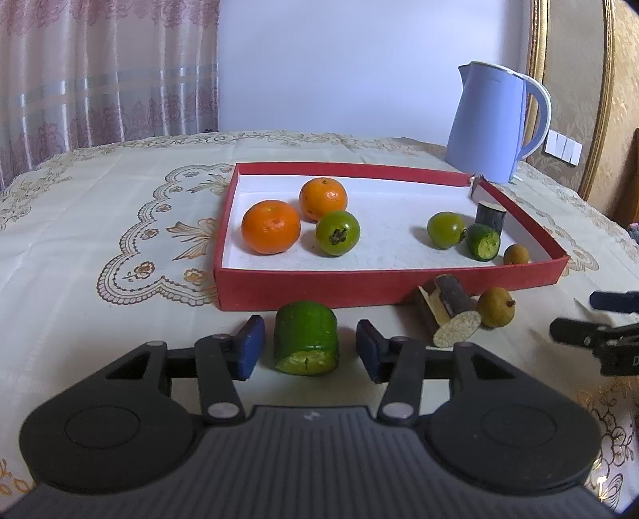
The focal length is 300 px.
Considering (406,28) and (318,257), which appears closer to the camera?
(318,257)

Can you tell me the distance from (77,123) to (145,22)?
39.9cm

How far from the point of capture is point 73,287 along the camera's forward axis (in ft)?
0.572

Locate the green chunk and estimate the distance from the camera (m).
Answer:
(306,339), 0.129 m

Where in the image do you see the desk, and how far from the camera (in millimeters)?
[100,248], 219 millimeters

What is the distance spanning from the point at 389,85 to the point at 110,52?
981mm

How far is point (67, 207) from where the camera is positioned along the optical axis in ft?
0.905

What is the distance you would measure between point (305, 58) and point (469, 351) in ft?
3.944

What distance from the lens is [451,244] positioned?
25.0cm

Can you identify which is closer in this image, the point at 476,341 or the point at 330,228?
the point at 476,341

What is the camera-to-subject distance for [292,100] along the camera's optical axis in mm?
1095

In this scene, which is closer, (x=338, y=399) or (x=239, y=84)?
(x=338, y=399)

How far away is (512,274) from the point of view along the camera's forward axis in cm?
19.6

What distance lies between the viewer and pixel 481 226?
0.247 meters

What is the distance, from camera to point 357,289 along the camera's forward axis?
178 millimetres

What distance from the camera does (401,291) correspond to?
7.21 inches

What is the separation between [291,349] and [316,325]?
0.017 metres

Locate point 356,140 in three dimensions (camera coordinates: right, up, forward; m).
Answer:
(0.095, 0.238, 0.593)

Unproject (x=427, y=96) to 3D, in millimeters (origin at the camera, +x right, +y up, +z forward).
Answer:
(440, 596, 955)
